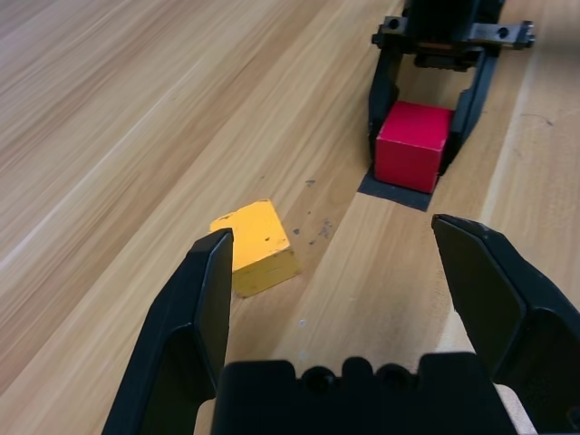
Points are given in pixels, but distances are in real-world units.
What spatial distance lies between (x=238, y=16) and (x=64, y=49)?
0.728 feet

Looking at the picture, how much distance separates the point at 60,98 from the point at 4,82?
10.1cm

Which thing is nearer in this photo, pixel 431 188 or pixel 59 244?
pixel 431 188

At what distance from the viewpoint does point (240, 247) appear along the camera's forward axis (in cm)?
19.8

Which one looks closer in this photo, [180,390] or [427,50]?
[180,390]

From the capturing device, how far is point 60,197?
0.300 meters

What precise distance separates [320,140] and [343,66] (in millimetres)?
95

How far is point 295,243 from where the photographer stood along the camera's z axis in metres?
0.239

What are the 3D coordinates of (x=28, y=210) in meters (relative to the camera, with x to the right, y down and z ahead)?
(-0.219, -0.008, 0.297)

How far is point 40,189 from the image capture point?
0.309 metres

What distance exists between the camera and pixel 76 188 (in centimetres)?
30.3

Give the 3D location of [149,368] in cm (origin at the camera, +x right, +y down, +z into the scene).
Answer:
(-2.7, 2.8, 6.8)

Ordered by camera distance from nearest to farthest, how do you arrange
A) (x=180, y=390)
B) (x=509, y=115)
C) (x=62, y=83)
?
(x=180, y=390) → (x=509, y=115) → (x=62, y=83)

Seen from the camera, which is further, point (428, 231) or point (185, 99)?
point (185, 99)

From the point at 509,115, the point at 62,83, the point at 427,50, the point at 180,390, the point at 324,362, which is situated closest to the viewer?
the point at 180,390

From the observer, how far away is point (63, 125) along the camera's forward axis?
35.5 centimetres

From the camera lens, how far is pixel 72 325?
0.232 m

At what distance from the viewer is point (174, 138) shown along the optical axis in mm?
317

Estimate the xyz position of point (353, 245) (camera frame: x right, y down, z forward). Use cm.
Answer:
(4.1, 1.6, 23.1)

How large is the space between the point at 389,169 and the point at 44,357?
252 mm

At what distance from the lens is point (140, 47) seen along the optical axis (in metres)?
0.412

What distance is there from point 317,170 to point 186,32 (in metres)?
0.272

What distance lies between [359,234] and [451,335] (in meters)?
0.080
